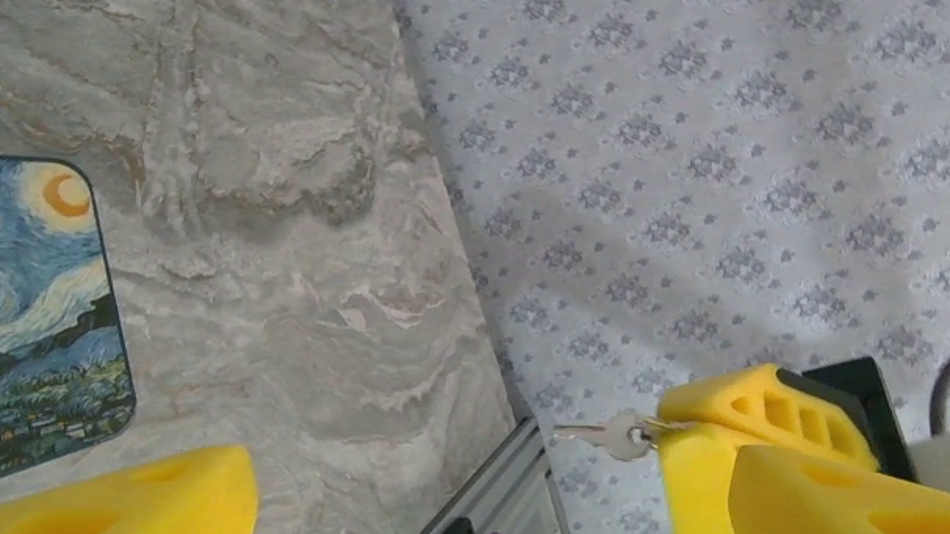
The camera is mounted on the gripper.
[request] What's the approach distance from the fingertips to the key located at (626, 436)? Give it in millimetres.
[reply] about 63 millimetres
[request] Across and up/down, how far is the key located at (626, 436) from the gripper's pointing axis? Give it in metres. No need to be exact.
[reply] right 0.04 metres, down 0.05 metres
